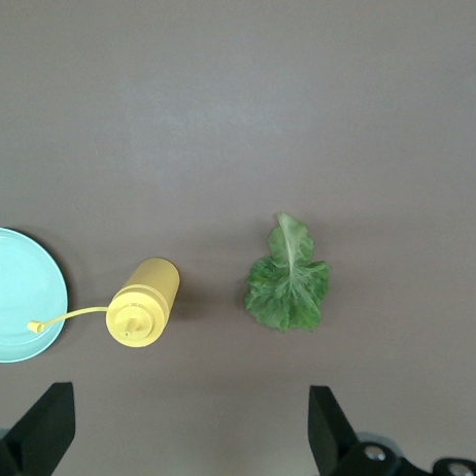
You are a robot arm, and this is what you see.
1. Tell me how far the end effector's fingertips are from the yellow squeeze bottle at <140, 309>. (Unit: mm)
I'd put it at 248 mm.
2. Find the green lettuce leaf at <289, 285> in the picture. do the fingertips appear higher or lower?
The fingertips are lower in the picture.
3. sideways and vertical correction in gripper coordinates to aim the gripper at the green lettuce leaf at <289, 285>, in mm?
To line the gripper up with the green lettuce leaf at <289, 285> in its own frame, it should move 107 mm to the right and 37 mm down.
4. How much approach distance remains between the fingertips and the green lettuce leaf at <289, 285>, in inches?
Roughly 15.3 in ahead of the tips.
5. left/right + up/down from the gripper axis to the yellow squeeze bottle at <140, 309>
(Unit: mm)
Move the gripper 69 mm to the left and 29 mm down.
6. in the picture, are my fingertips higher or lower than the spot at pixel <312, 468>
In the picture, the fingertips appear higher than the spot at pixel <312, 468>.
